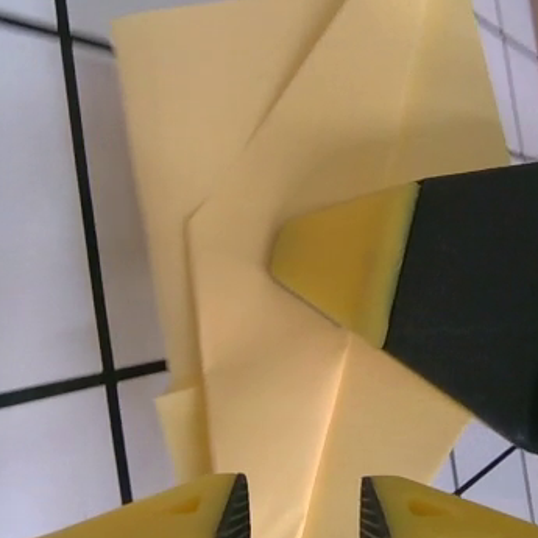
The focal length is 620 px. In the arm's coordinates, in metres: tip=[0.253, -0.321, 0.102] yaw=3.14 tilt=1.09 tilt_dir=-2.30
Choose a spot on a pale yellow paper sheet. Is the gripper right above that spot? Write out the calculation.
Pale yellow paper sheet: pixel (287, 102)
Where the gripper would land: (6, 479)
Error right in the picture ≈ 0.028 m
Error up in the picture ≈ 0.091 m
Picture right, in the arm's axes = (cos(yaw), sin(yaw)) = (cos(3.14), sin(3.14)) = (-1.000, 0.002)
Picture up, in the arm's axes = (-sin(yaw), cos(yaw)) = (-0.002, -1.000)
Move = error right × picture right + error up × picture up = 0.028 × (-1.000, 0.002) + 0.091 × (-0.002, -1.000) = (-0.028, -0.091) m
Goal = tip + move = (0.253, -0.321) + (-0.028, -0.091) = (0.225, -0.412) m
Distance to move = √((-0.028)² + (-0.091)²) = 0.095 m
Lined up (within 0.02 m)? 0.095 ≥ 0.02, so no
